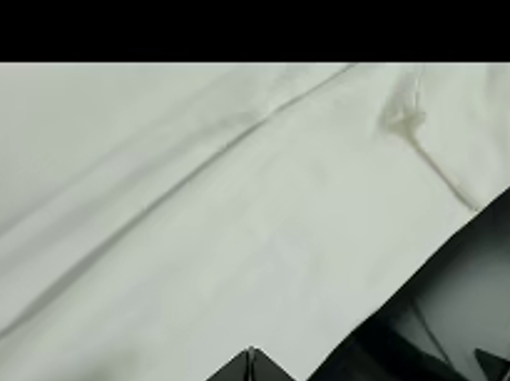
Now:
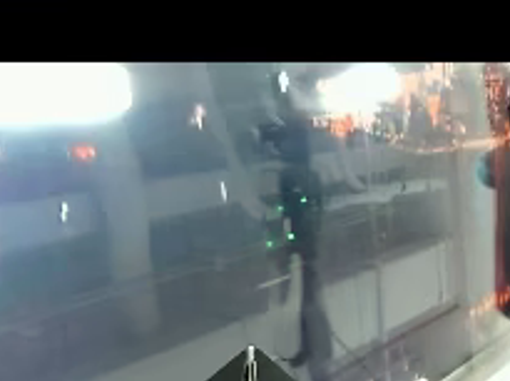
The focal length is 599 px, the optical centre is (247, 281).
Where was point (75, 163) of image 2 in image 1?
out of view
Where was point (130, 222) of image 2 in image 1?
out of view
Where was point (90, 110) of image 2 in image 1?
out of view
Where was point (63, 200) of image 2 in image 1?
out of view
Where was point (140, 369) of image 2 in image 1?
out of view
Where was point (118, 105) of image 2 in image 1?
out of view
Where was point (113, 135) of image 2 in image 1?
out of view
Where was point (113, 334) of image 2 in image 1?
out of view
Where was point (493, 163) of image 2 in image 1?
out of view
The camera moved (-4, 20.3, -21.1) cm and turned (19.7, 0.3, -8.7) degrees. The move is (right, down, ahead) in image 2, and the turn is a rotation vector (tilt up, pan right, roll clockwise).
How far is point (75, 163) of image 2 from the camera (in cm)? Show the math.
Match in image 1: out of view, so can't triangulate
Depth: about 33.7 cm
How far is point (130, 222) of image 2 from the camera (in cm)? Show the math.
Match in image 1: out of view, so can't triangulate
Depth: about 36.5 cm
